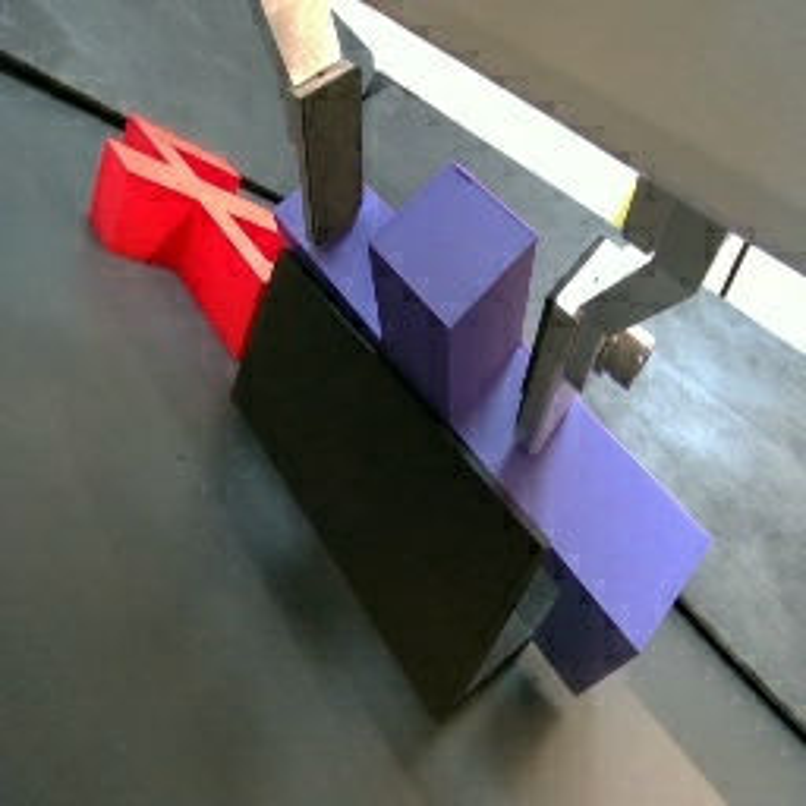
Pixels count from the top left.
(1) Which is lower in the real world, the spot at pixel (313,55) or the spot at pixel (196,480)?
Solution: the spot at pixel (196,480)
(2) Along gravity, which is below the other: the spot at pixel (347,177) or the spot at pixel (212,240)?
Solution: the spot at pixel (212,240)
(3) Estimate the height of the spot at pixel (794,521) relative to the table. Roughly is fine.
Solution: 7 centimeters
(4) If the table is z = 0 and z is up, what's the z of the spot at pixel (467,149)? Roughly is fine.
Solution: 13 centimeters
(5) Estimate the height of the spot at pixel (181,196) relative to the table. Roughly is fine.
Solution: 3 centimeters
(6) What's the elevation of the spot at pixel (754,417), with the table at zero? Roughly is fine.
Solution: 10 centimeters
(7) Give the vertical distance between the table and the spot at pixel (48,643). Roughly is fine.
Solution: 0 centimeters
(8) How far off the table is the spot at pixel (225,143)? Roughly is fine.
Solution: 2 centimeters
